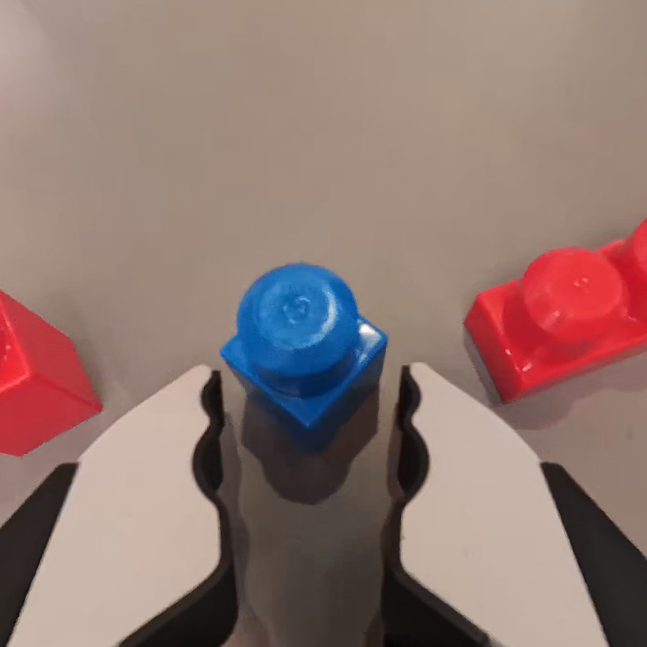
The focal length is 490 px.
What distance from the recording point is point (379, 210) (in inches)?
7.28

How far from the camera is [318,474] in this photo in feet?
0.48

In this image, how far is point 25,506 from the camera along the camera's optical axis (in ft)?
0.25

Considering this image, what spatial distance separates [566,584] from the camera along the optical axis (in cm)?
6.4

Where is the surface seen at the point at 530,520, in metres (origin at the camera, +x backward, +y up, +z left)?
(-0.075, -0.032, -0.033)

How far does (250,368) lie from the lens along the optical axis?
0.398 feet

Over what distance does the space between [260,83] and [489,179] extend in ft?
0.32

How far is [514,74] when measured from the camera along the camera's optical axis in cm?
20.6

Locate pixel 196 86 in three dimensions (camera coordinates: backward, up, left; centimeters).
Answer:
(-21.2, 8.9, 5.0)

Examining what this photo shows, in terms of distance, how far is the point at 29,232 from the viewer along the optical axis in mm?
188

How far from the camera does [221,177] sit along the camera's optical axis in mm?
194

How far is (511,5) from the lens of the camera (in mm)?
220

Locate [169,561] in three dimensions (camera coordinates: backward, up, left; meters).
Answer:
(-0.067, -0.036, 0.023)
